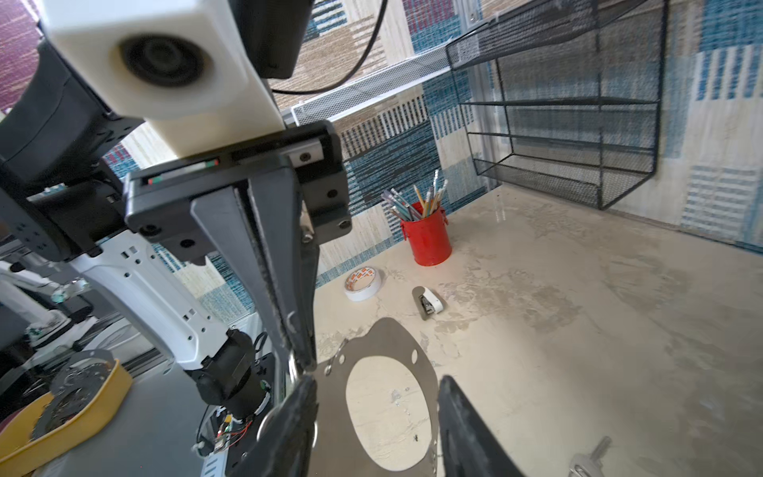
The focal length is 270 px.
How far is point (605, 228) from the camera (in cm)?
51.3
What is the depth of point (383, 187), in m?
0.76
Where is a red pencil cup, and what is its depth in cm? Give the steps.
Location: (425, 232)
Edge pixels: (422, 219), (438, 263)
Size in pixels = sqrt((438 - 422)^2 + (263 - 219)^2) = 47 px
True size ≈ 10.9 cm
Depth = focal length * true size / size in pixels = 270 * 10.9 / 47 = 62.6 cm
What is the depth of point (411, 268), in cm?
63.8
